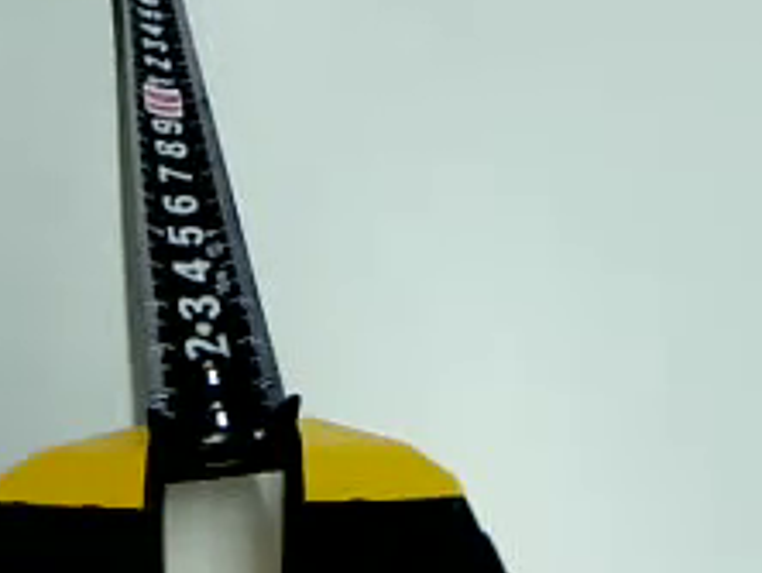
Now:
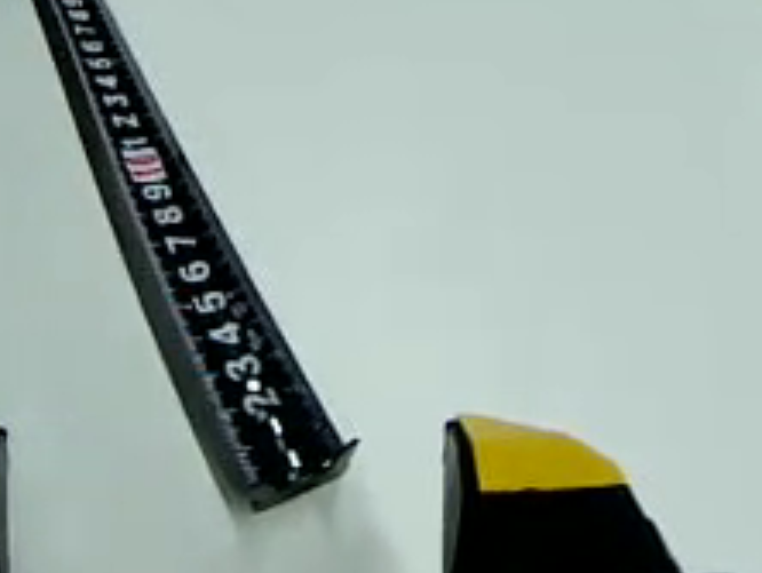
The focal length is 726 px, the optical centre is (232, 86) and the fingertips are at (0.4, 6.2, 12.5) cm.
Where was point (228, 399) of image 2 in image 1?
[168, 337]
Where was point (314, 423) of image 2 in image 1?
[260, 381]
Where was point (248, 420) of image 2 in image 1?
[183, 362]
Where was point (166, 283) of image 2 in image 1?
[147, 216]
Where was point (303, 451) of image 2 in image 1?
[236, 409]
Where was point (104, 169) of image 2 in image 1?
[124, 110]
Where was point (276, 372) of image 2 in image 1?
[235, 319]
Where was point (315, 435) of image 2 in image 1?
[257, 394]
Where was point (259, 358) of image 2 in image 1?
[220, 301]
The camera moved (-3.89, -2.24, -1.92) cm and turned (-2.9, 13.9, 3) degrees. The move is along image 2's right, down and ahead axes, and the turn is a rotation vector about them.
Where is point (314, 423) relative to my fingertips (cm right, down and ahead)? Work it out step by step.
Same point in image 1: (260, 381)
Lens distortion: noticeable, but triangulation still works here
Corrected for the turn = (260, 381) rotated by (2.9, -13.9, -3) degrees = (98, 346)
Shift in x = 98 − 314 = -216 px
Pixels from centre = 98 − 232 = -134 px
Depth = (focal length × move right − pixels from centre × move ahead) / shift = (726 × (-3.89) − (-134) × (-1.92)) / (-216) = (-2824.14 − 257.28) / (-216) = -3081.42 / (-216) = 14.3 cm
Right of the camera ≈ 1.7 cm
Down from the camera ≈ 7.2 cm
From the fingertips = (right, down, depth) − fingertips = (1.7, 7.2, 14.3) − (0.4, 6.2, 12.5) = (1.3, 1.0, 1.8) cm
If I closed now, would that point be between the fingertips? no
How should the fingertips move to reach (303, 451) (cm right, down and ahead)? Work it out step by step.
Same point in image 1: (236, 409)
Lens distortion: noticeable, but triangulation still works here
Corrected for the turn = (236, 409) rotated by (2.9, -13.9, -3) degrees = (75, 377)
Shift in x = 75 − 303 = -228 px
Pixels from centre = 75 − 232 = -157 px
Depth = (focal length × move right − pixels from centre × move ahead) / shift = (726 × (-3.89) − (-157) × (-1.92)) / (-228) = (-2824.14 − 301.44) / (-228) = -3125.58 / (-228) = 13.7 cm
Right of the camera ≈ 1.5 cm
Down from the camera ≈ 7.6 cm
From the fingertips = (right, down, depth) − fingertips = (1.5, 7.6, 13.7) − (0.4, 6.2, 12.5) = (1.1, 1.4, 1.2) cm
If I closed now, would that point be between the fingertips? maybe
